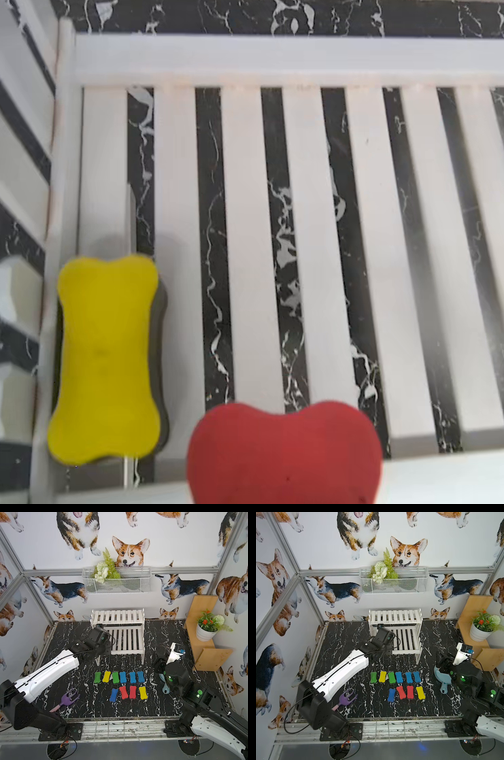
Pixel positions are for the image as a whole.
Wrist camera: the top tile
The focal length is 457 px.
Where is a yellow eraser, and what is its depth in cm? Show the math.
Pixel: (107, 360)
Opposite edges: (106, 260), (108, 458)
Apparent size = √((108 − 106)² + (458 − 260)²) = 198 px
True size ≈ 6.8 cm
Depth = focal length × true size ÷ apparent size = 457 × 6.8 ÷ 198 = 15.7 cm
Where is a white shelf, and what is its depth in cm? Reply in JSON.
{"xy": [429, 484], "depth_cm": 17.1}
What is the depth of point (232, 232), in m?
0.199
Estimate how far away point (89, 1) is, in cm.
38.9
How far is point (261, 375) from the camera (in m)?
0.187
